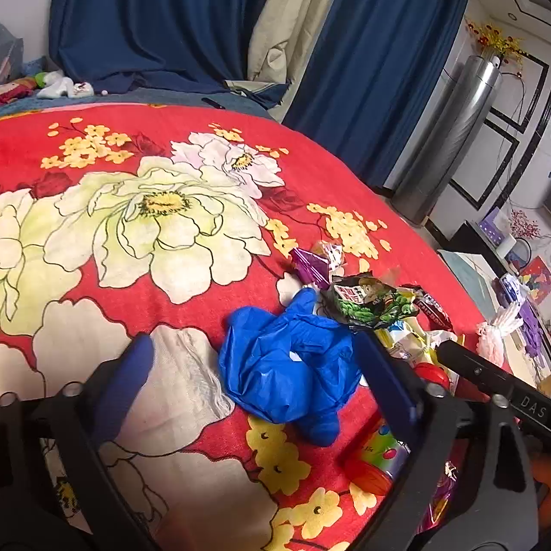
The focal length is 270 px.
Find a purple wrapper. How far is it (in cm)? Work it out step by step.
Position in the image: (310, 265)
Edge pixels: (291, 262), (330, 276)
Size in pixels = √((330 - 291)² + (276 - 262)²) = 41 px
Actual size ≈ 2.8 cm
Depth = focal length · actual size / size in pixels = 270 · 2.8 / 41 = 18.4 cm
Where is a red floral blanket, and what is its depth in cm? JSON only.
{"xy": [173, 319], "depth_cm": 12.7}
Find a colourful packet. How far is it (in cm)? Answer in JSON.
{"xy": [380, 456], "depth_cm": 9.1}
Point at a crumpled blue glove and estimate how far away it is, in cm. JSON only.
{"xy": [285, 370], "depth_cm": 10.9}
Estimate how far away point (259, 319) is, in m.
0.137
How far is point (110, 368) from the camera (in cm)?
7.9
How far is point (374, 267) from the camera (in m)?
0.244
